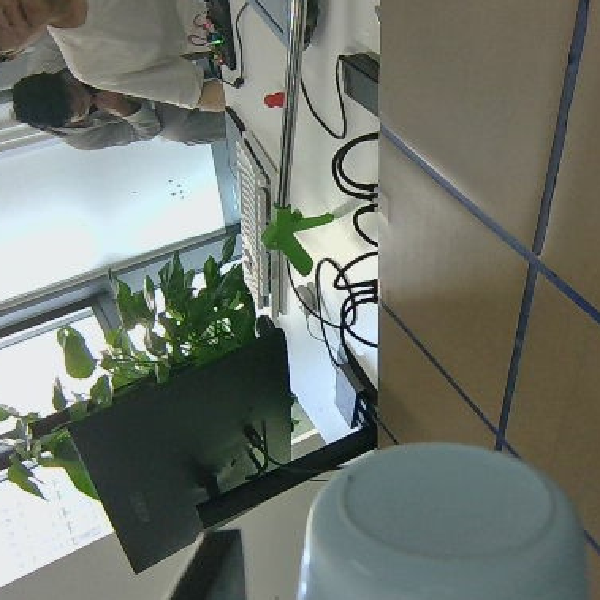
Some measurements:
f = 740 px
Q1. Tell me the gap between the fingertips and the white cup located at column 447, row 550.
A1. roughly 0.017 metres

